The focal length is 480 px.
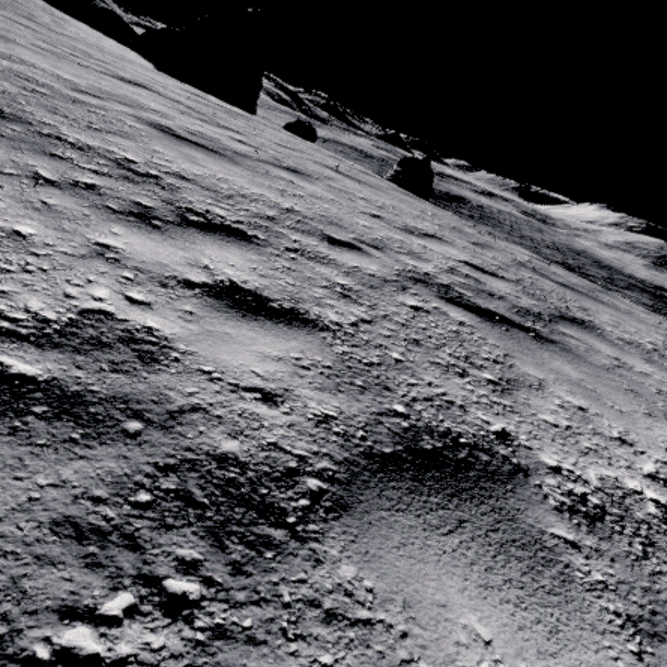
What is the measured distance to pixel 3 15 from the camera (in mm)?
10042

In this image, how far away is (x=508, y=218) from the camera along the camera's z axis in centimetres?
7020

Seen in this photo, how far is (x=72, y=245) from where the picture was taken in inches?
83.0

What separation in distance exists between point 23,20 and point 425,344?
14020 millimetres

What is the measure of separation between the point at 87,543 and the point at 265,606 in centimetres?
41

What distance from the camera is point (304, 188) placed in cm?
592

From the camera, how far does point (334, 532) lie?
132 centimetres

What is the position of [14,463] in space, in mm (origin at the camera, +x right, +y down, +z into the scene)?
(-747, 303, 1061)

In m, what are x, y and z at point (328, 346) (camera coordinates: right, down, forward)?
(-0.03, 0.06, 2.31)

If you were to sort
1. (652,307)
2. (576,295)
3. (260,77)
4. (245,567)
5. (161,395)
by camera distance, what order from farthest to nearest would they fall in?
(652,307) > (260,77) > (576,295) > (161,395) > (245,567)

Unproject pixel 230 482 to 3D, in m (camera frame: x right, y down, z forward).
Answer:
(-0.29, 0.41, 1.30)

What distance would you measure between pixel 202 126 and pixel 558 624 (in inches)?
291

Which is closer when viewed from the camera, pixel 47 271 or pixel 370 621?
pixel 370 621

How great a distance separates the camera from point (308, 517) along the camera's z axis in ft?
4.34

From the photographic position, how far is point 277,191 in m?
5.07

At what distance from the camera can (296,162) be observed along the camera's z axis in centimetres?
776

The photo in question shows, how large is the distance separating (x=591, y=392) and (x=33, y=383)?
3259 millimetres

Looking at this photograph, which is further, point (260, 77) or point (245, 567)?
point (260, 77)

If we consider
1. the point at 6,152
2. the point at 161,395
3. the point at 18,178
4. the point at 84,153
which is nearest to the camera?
the point at 161,395

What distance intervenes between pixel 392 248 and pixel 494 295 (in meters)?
1.08

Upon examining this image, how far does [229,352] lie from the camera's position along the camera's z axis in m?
1.88

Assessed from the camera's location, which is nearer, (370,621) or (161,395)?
(370,621)

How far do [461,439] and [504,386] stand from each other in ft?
2.77
